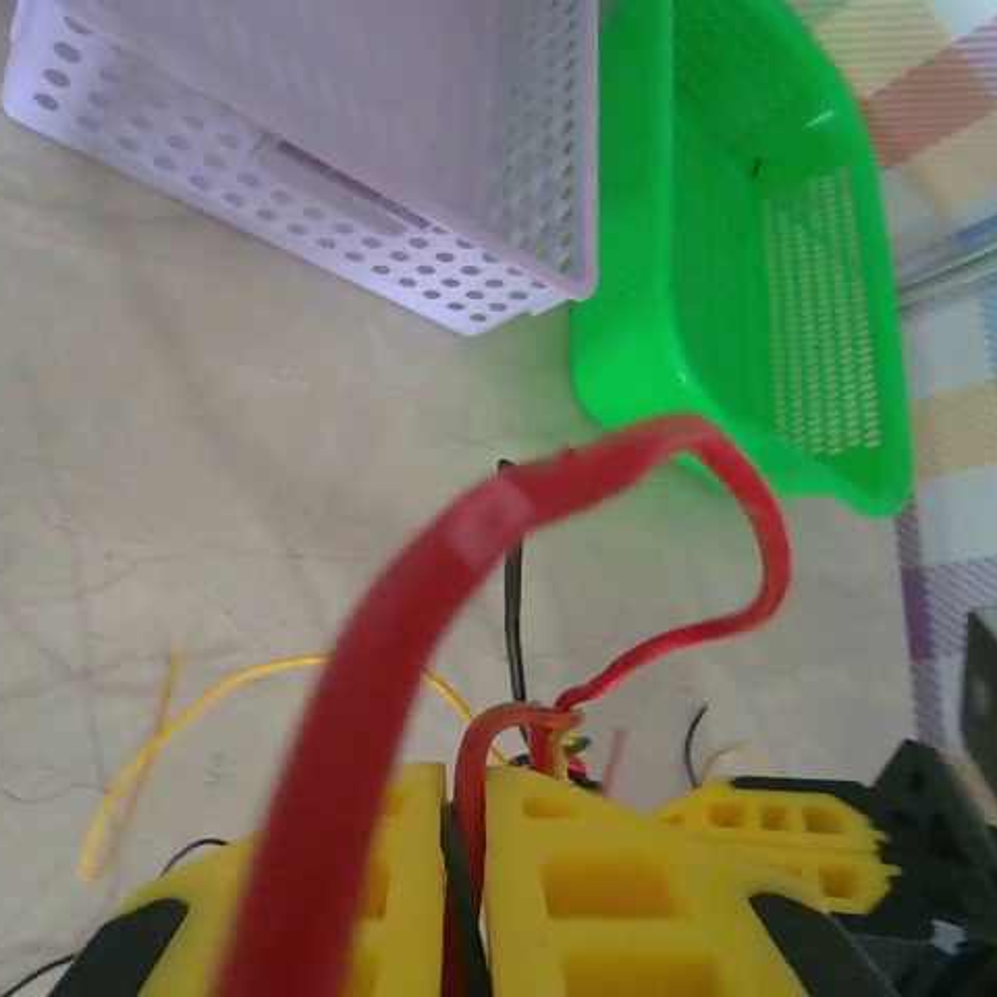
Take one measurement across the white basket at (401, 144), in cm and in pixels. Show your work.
Actual size ≈ 22.3 cm
Edge pixels: (115, 167), (595, 167)
Size in the image = 595 - 115 = 480 px
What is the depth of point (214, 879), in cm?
6.7
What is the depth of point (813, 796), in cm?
21.9
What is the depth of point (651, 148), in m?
0.43
